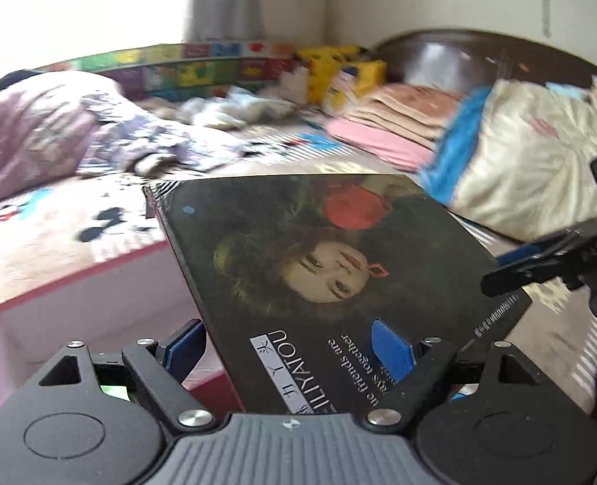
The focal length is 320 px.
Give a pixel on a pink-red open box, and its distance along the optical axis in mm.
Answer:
(91, 299), 319 mm

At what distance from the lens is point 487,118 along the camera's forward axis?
0.732 meters

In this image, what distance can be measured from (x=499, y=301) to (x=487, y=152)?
606 millimetres

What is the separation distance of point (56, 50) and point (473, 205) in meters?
1.774

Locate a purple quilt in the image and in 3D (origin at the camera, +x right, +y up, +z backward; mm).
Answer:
(35, 131), at (-869, 375, -757)

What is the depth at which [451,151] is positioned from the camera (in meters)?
0.748

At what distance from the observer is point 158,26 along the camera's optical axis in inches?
48.33

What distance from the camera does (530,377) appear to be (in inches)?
2.68

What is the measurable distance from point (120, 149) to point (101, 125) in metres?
0.178

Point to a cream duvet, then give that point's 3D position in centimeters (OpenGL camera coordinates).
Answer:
(529,166), at (52.2, 17.3, -57.8)

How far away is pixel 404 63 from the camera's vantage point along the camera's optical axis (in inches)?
51.64

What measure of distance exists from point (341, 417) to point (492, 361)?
5.1 cm

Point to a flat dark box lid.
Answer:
(336, 269)

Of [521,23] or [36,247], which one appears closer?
[36,247]

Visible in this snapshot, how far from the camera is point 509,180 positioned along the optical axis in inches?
23.15

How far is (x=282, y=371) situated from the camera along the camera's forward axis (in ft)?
0.399

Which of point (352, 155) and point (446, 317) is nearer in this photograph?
point (446, 317)

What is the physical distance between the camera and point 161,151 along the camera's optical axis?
87.6 centimetres

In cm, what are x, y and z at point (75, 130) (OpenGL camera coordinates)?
(-74.6, 38.2, -84.5)

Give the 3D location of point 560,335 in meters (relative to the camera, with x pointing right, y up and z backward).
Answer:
(0.426, -0.147, -0.377)

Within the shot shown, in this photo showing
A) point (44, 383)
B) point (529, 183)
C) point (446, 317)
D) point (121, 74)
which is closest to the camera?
point (44, 383)
